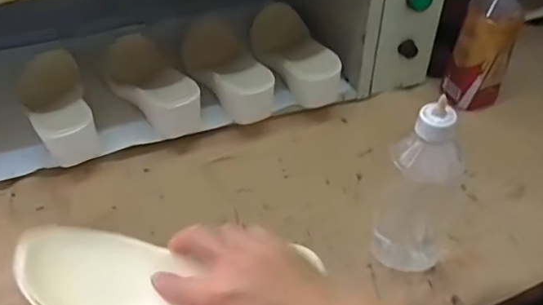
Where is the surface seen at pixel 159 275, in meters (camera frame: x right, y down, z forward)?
(-0.093, 0.103, 0.412)

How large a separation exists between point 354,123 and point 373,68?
7.7 cm

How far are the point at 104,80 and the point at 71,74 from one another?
1.77 inches

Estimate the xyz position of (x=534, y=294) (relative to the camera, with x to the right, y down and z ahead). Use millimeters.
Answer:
(272, 147, 517)

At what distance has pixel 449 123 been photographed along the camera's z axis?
15.68 inches

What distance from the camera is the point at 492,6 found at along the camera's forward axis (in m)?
0.583

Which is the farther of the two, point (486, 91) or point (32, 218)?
point (486, 91)

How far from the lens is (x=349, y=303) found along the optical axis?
341mm

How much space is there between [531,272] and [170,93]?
44.2 cm

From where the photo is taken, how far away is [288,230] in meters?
0.551

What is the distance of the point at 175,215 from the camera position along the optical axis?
0.566 meters

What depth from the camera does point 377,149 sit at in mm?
621

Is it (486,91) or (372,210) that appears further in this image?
(486,91)

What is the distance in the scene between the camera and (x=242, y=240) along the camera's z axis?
1.278 ft

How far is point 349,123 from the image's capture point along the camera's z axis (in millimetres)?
662

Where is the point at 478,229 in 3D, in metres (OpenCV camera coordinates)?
(0.225, 0.084, 0.542)

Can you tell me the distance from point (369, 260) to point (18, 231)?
0.386 meters

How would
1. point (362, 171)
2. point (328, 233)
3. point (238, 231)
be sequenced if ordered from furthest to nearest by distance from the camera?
point (362, 171) → point (328, 233) → point (238, 231)

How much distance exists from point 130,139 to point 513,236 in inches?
18.03

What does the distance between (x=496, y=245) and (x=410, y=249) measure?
4.09 inches

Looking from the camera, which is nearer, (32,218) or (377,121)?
(32,218)

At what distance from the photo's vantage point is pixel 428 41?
2.117 feet

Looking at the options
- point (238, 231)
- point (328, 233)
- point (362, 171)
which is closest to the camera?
point (238, 231)
